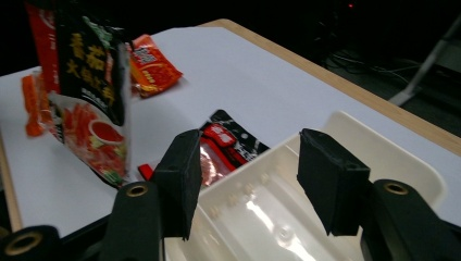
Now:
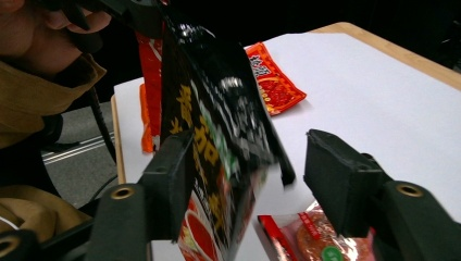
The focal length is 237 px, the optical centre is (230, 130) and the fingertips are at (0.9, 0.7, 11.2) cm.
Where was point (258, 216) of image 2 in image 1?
[138, 167]
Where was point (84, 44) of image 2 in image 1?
out of view
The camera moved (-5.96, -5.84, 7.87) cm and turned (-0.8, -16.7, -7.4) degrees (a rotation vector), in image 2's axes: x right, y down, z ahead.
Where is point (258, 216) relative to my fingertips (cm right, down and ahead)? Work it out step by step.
In image 1: (138, 167)
Lens distortion: small
Without the rotation = (138, 167) rotated by (0.8, 16.7, 7.4) degrees = (208, 154)
Disparity in y = 154 - 216 = -62 px
Pixels from centre = 154 - 130 = 24 px
Depth = (focal length * move down - pixels from centre * move ahead) / disparity = (237 * (-5.84) - 24 * 7.87) / (-62) = (-1384.08 - 188.88) / (-62) = -1572.96 / (-62) = 25.4 cm
Right of the camera = (x - centre x) * depth / focal length = (258 - 230) * 25.4 / 237 = 3.0 cm
Down from the camera = (y - centre y) * depth / focal length = (216 - 130) * 25.4 / 237 = 9.2 cm
Offset = (right, down, depth) - fingertips = (3.0, 9.2, 25.4) - (0.9, 0.7, 11.2) = (2.1, 8.5, 14.2) cm
Is that point where the fingertips would close? no
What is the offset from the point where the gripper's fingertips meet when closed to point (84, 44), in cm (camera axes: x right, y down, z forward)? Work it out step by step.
In image 1: out of view, so can't triangulate
Depth ≈ 21.7 cm
Right of the camera ≈ -13.5 cm
Down from the camera ≈ -8.0 cm
Offset = (right, down, depth) - fingertips = (-13.5, -8.0, 21.7) - (0.9, 0.7, 11.2) = (-14.4, -8.7, 10.5) cm
Is that point where the fingertips would close? no
